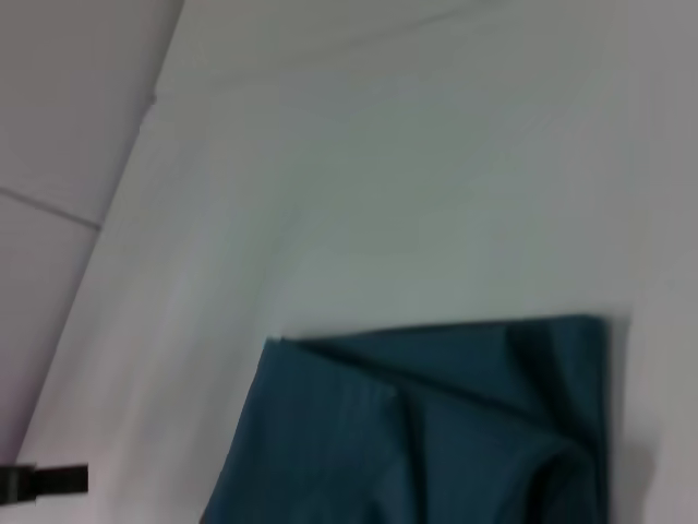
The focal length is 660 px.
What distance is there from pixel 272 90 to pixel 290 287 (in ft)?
0.81

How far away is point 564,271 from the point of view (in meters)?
0.35

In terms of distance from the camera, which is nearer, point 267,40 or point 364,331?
point 364,331

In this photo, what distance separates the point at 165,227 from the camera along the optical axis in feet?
2.45

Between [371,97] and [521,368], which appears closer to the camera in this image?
[521,368]

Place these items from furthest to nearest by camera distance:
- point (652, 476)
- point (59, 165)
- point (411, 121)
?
point (59, 165)
point (411, 121)
point (652, 476)

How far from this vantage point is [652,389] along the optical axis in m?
0.30

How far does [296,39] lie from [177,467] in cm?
42.1

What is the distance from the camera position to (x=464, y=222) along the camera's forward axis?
417mm

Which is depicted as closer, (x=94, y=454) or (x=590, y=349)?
(x=590, y=349)

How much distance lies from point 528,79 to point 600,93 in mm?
57

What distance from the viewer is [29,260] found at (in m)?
0.88

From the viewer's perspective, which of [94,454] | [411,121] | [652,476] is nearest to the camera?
[652,476]

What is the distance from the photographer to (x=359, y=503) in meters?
0.39

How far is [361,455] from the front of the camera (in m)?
0.40

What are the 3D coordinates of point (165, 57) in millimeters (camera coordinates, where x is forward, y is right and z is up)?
(972, -277, 304)

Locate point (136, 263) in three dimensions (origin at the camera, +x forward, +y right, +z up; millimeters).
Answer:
(767, -252, 2)

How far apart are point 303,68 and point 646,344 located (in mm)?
437

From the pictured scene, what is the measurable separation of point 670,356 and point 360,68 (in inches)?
14.32

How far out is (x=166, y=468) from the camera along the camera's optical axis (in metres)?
0.56

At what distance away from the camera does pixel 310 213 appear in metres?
0.54

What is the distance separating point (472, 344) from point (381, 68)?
0.893 feet

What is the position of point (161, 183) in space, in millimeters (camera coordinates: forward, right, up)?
(792, -230, 98)
